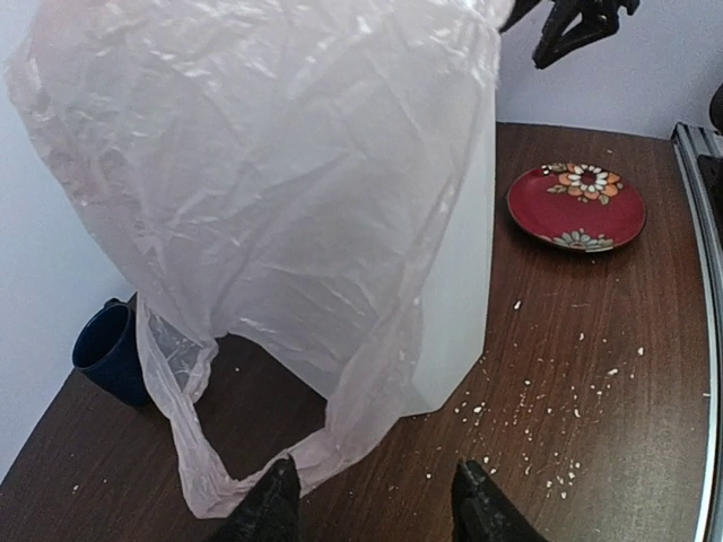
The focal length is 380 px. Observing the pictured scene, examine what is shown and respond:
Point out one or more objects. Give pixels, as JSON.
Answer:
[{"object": "pink trash bag", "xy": [282, 192]}]

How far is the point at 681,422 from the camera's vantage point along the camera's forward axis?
201 mm

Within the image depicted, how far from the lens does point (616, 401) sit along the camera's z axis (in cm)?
23.3

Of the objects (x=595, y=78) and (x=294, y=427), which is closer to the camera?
(x=294, y=427)

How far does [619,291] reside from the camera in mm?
293

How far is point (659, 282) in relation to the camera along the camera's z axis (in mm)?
284

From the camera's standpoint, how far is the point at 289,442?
0.949 feet

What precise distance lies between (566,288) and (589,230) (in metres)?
0.079

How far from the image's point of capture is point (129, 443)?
1.060 ft

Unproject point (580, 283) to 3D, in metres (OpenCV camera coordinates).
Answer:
(0.191, 0.001, 0.313)

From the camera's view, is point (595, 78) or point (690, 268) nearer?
point (690, 268)

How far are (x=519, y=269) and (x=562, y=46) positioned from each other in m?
0.206

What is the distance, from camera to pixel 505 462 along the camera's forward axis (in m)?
0.232

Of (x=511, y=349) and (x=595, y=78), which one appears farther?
(x=595, y=78)

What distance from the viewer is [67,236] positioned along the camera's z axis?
41.3 centimetres

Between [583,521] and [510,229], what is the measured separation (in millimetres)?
290

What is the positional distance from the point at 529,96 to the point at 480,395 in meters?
0.502

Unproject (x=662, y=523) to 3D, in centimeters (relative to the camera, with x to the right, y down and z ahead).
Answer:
(19.0, 15.7, 16.3)
